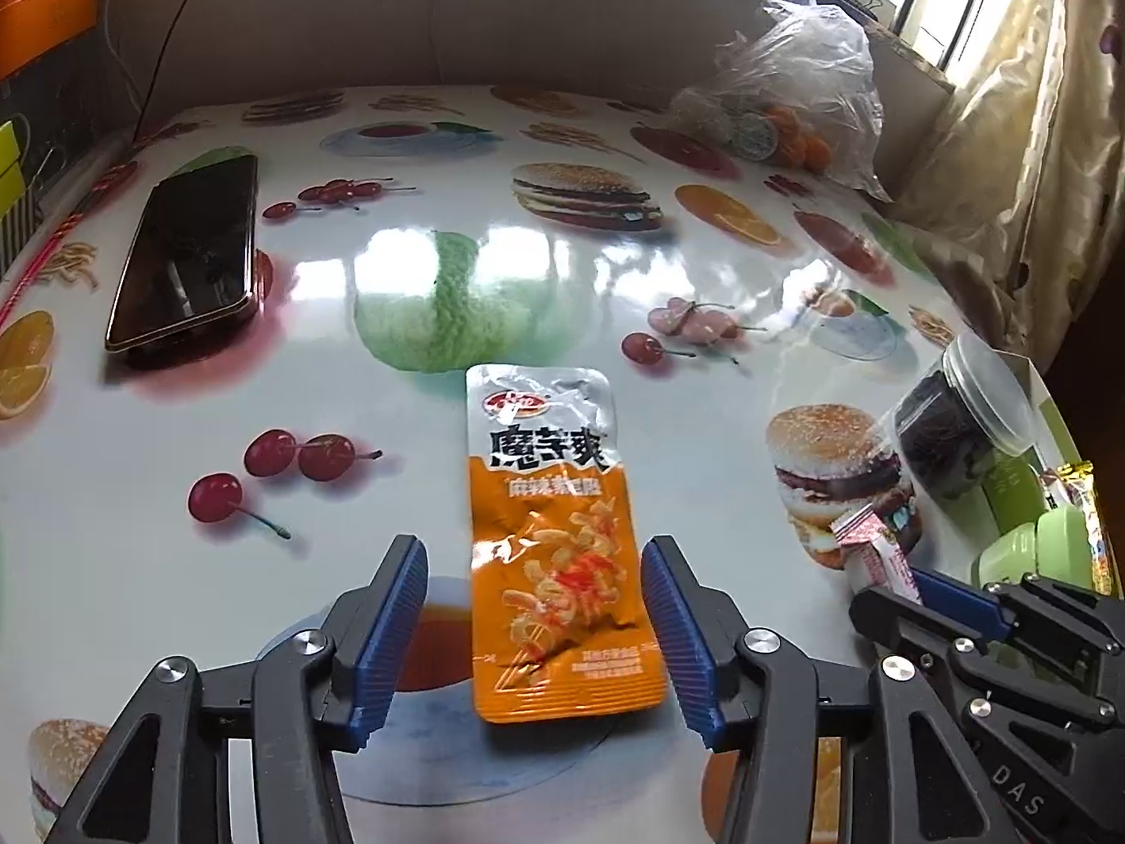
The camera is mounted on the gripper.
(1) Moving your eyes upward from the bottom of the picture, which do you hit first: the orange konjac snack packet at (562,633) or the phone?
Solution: the orange konjac snack packet
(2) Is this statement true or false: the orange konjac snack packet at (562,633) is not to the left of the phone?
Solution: true
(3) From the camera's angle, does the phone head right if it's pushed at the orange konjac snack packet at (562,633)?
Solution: yes
